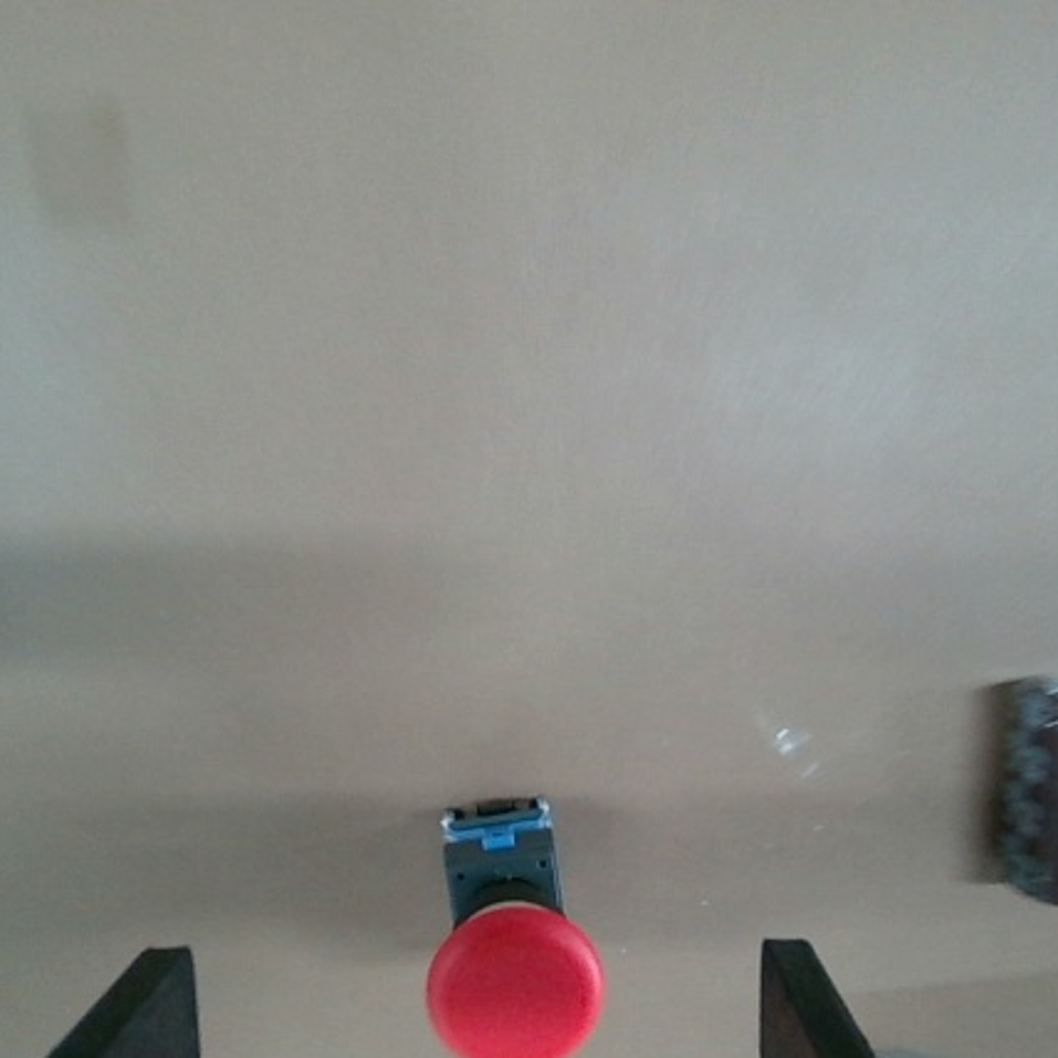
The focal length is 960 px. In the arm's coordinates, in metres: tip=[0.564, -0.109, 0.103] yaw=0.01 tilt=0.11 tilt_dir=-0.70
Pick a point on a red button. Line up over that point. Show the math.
Red button: at (517, 975)
Where the gripper would land: (476, 763)
Offset right in the image ≈ 0.008 m
Offset up in the image ≈ -0.023 m
Image right, in the arm's axes = (cos(yaw), sin(yaw)) = (cos(0.01), sin(0.01)) = (1.000, 0.010)
Image up, in the arm's axes = (-sin(yaw), cos(yaw)) = (-0.010, 1.000)
Move = offset right × image right + offset up × image up = 0.008 × (1.000, 0.010) + (-0.023) × (-0.010, 1.000) = (0.008, -0.023) m
Goal = tip + move = (0.564, -0.109) + (0.008, -0.023) = (0.572, -0.132) m
Length of the move = √(0.008² + (-0.023)²) = 0.024 m
Lined up before the move (within 0.02 m)? 0.024 ≥ 0.02, so no
